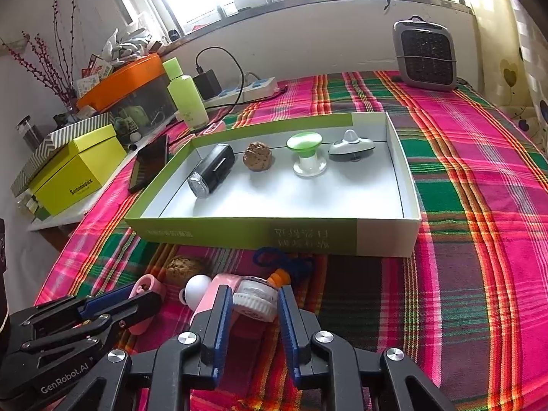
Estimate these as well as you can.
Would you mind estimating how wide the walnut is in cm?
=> A grasp on the walnut requires a jaw opening of about 3.0cm.
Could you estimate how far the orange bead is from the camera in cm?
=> From the viewpoint of this photo, the orange bead is 13.4cm away.
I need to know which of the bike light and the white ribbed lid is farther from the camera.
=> From the camera's viewpoint, the farther of the bike light and the white ribbed lid is the bike light.
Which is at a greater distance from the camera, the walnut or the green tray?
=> Of the walnut and the green tray, the more distant from the viewpoint is the walnut.
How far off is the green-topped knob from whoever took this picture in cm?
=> The distance from the camera to the green-topped knob is 20.0cm.
